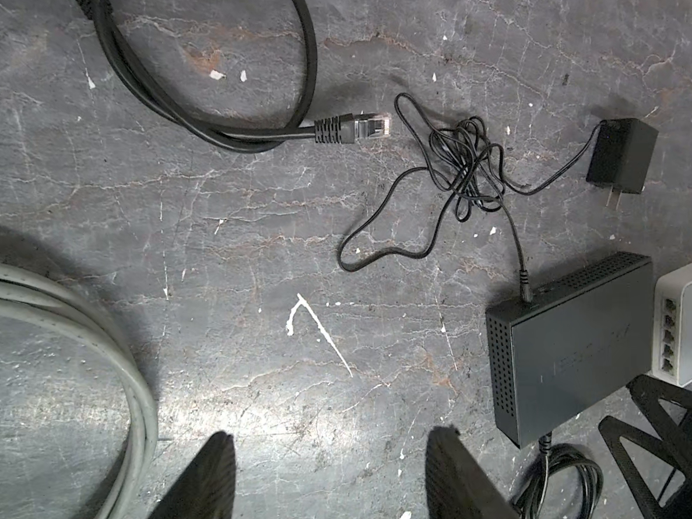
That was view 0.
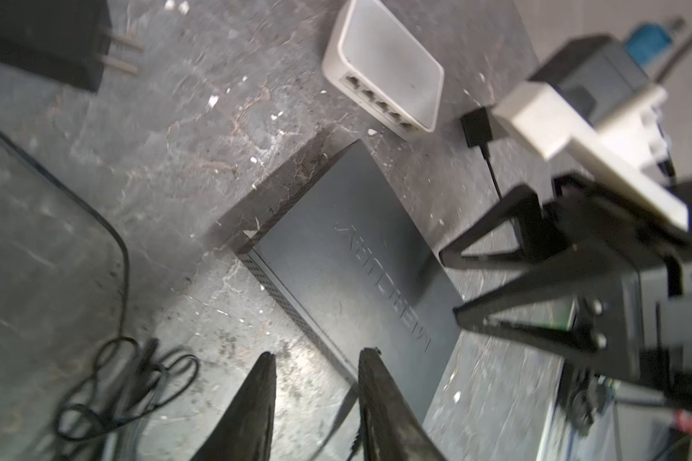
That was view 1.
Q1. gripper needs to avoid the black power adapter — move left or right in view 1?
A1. right

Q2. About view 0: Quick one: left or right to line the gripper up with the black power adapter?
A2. right

